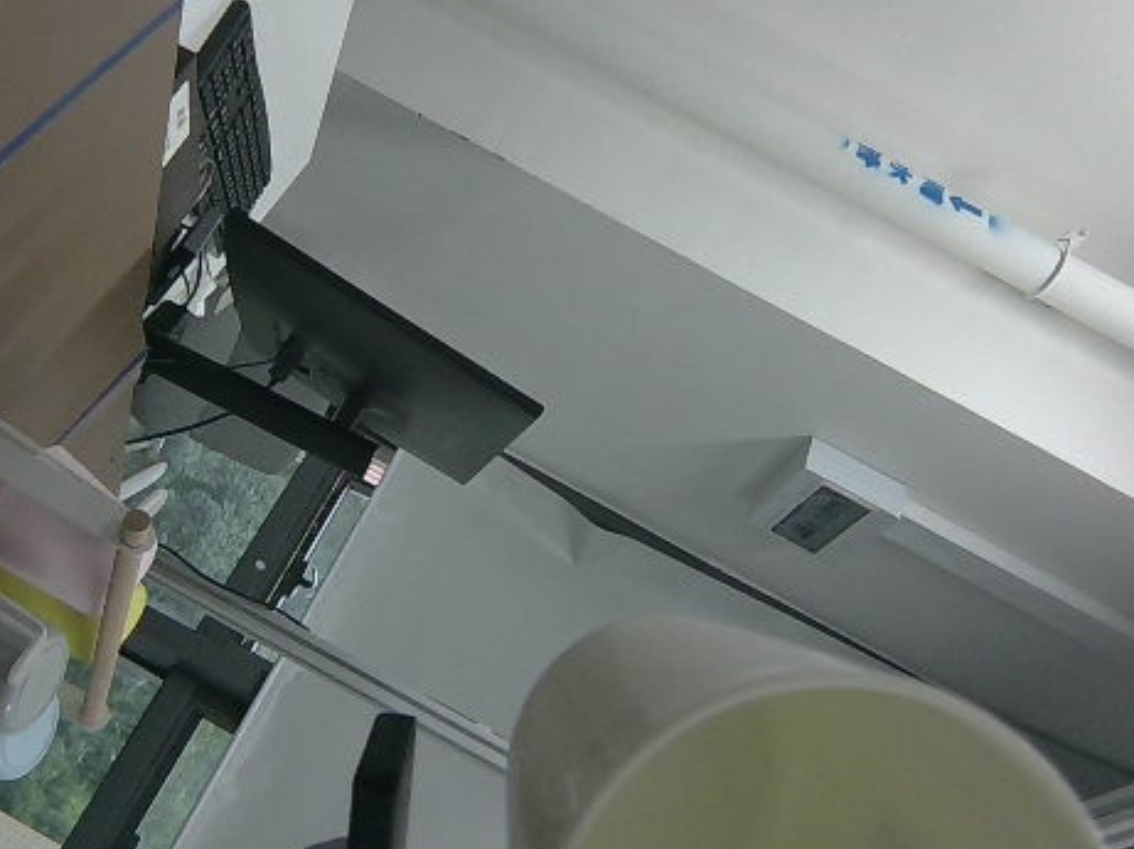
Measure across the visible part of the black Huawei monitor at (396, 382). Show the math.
Actual span ~ 31.3 cm
Edge pixels: (229, 275), (500, 449)
Span in the image = sqrt((500 - 229)**2 + (449 - 275)**2) = 322 px
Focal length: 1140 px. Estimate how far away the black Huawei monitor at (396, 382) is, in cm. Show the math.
Distance from the camera = focal length * actual span / span in the image = 1140 * 31.3 / 322 = 110.8 cm
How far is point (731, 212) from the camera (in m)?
2.461
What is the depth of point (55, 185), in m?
0.698
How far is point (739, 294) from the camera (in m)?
2.361
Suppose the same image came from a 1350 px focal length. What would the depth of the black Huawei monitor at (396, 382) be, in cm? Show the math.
Distance from the camera = focal length * actual span / span in the image = 1350 * 31.3 / 322 = 131.2 cm
